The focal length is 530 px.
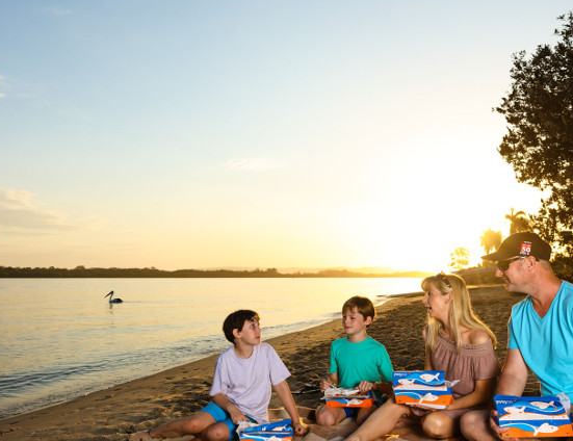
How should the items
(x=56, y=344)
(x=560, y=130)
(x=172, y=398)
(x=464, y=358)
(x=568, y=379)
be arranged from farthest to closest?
1. (x=56, y=344)
2. (x=560, y=130)
3. (x=172, y=398)
4. (x=464, y=358)
5. (x=568, y=379)

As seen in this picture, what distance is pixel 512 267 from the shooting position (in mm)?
4151

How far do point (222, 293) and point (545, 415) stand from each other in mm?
58272

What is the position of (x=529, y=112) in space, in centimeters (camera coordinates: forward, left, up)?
(1403, -636, 283)

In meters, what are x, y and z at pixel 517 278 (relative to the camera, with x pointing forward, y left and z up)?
(4.18, -1.78, -0.44)

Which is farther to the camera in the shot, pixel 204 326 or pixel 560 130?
pixel 204 326

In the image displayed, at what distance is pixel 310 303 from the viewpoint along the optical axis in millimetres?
45376

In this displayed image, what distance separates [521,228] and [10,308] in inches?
1223

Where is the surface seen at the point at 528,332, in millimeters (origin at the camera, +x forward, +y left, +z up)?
(4241, -1890, -872)

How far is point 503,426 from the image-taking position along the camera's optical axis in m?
3.85

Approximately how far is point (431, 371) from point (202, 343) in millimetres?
14362

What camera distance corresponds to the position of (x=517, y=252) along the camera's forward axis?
13.5 ft

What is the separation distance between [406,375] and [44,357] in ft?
44.6

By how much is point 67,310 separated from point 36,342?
16723 millimetres

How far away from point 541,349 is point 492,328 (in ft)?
37.7

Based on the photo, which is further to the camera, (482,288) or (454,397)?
(482,288)

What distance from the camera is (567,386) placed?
410 centimetres

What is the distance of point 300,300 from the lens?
50.8 metres

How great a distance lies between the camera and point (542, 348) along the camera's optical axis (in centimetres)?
415

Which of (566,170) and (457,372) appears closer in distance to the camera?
(457,372)

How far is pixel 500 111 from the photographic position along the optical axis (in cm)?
1525

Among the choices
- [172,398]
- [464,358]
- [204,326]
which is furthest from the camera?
[204,326]

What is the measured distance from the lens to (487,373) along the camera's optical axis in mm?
4799
